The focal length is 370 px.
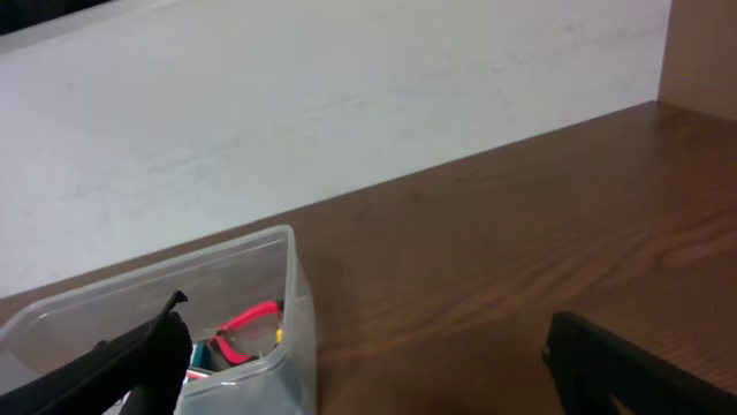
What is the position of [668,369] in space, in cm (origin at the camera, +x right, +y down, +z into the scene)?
(5.2, 2.8, 6.4)

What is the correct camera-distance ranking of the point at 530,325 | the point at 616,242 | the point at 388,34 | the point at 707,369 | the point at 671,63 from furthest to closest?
1. the point at 671,63
2. the point at 388,34
3. the point at 616,242
4. the point at 530,325
5. the point at 707,369

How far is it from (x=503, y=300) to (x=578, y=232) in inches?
5.22

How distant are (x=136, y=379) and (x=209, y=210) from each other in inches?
24.16

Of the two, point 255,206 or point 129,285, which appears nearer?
point 129,285

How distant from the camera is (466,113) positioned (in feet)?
2.03

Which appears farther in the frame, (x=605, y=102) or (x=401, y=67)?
(x=605, y=102)

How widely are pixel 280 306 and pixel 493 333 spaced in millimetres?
232

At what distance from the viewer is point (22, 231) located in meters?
0.62

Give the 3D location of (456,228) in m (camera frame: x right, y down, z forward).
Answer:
(0.118, 0.030, 0.484)

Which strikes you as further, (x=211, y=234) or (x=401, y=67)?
(x=211, y=234)

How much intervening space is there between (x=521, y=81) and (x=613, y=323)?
0.42 metres

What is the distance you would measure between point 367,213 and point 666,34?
0.56 meters

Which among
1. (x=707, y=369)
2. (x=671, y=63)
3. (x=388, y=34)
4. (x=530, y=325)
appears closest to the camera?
(x=707, y=369)

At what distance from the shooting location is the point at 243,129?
58.8 centimetres

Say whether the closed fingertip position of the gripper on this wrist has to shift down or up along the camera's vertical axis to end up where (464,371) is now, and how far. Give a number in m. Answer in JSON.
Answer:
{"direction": "down", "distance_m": 0.104}

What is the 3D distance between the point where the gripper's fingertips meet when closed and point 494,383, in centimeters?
25.1

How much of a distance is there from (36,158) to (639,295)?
805 mm

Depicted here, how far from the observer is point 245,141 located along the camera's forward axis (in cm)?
59.8

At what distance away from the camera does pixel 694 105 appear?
57.9 centimetres

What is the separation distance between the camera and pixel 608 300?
13.07 inches

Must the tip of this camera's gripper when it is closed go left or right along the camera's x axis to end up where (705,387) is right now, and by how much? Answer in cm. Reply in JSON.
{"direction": "right", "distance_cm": 5.4}

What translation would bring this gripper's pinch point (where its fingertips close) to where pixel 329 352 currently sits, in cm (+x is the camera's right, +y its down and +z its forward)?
(-3.5, 11.0, 27.4)

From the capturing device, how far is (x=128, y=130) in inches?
22.39

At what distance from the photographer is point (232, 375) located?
25.7 centimetres

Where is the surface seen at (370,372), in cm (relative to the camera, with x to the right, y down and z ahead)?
(0.5, 15.0, 33.6)

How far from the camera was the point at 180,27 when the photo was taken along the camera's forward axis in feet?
1.69
